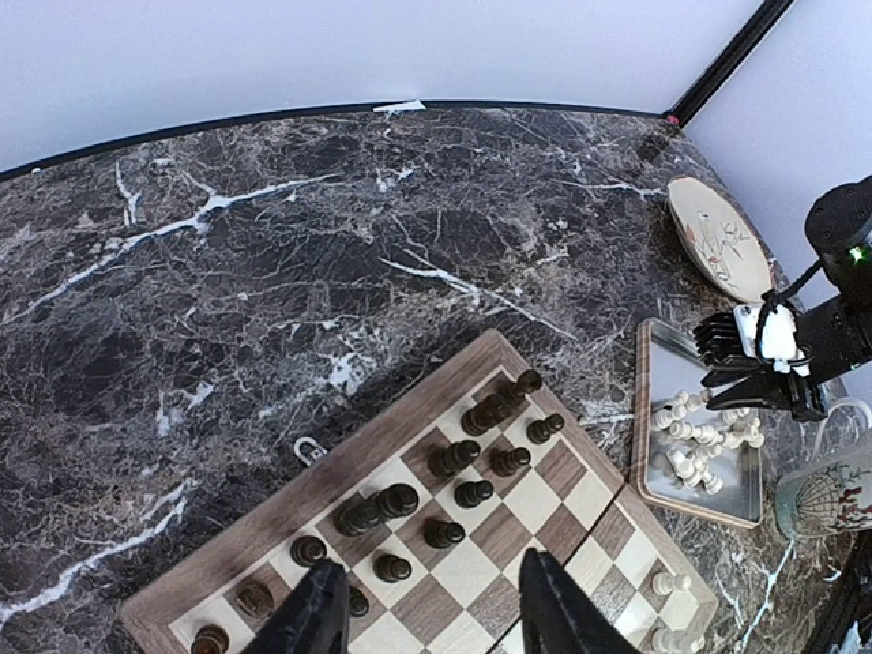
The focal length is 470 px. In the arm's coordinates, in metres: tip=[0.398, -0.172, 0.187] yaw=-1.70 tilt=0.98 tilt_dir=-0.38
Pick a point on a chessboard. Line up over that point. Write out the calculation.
Chessboard: pixel (567, 504)
Spot straight below the gripper: (329, 572)
Offset right in the picture ≈ 0.142 m
Offset up in the picture ≈ 0.039 m
Picture right, in the arm's axes = (cos(yaw), sin(yaw)) = (cos(-1.70), sin(-1.70)) = (-0.129, -0.992)
Picture up, in the arm's axes = (-sin(yaw), cos(yaw)) = (0.992, -0.129)
Move = offset right × picture right + offset up × picture up = 0.142 × (-0.129, -0.992) + 0.039 × (0.992, -0.129) = (0.020, -0.146) m
Goal = tip + move = (0.398, -0.172) + (0.020, -0.146) = (0.418, -0.318) m
Length of the move = √(0.020² + (-0.146)²) = 0.147 m
Lined up to begin with (within 0.02 m)? 0.147 ≥ 0.02, so no
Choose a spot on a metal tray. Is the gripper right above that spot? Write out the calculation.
Metal tray: pixel (671, 368)
Spot straight below the gripper: (329, 572)
Offset right in the picture ≈ 0.300 m
Offset up in the picture ≈ 0.163 m
Picture right, in the arm's axes = (cos(yaw), sin(yaw)) = (cos(-1.70), sin(-1.70)) = (-0.129, -0.992)
Picture up, in the arm's axes = (-sin(yaw), cos(yaw)) = (0.992, -0.129)
Move = offset right × picture right + offset up × picture up = 0.300 × (-0.129, -0.992) + 0.163 × (0.992, -0.129) = (0.123, -0.319) m
Goal = tip + move = (0.398, -0.172) + (0.123, -0.319) = (0.521, -0.491) m
Length of the move = √(0.123² + (-0.319)²) = 0.342 m
Lined up (within 0.02 m)? 0.342 ≥ 0.02, so no
